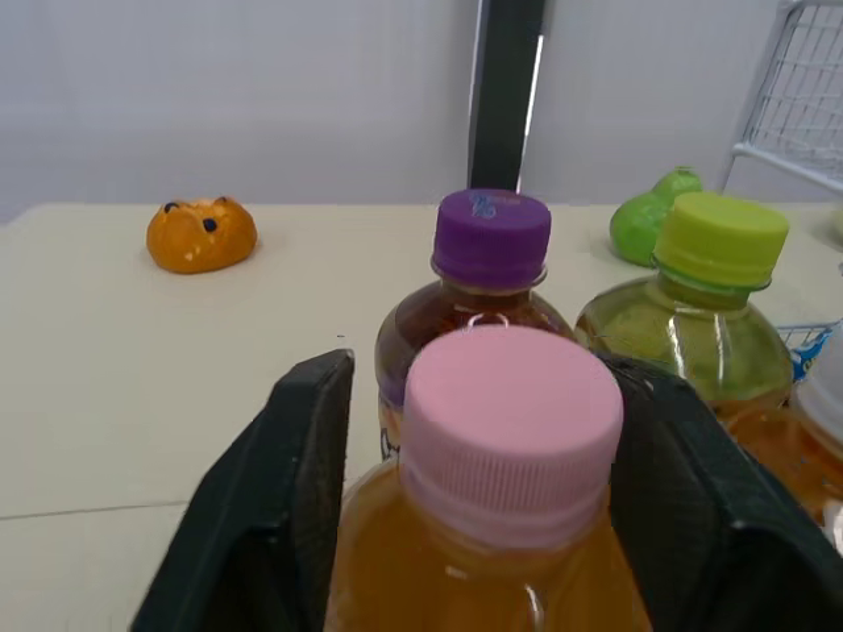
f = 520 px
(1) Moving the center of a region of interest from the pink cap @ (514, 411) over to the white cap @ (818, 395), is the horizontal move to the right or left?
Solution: right
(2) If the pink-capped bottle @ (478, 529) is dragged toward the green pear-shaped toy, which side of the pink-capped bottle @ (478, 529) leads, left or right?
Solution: right
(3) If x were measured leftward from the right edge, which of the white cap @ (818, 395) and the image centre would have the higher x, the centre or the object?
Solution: the centre
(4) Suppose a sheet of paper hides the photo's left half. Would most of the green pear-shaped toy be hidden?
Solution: no
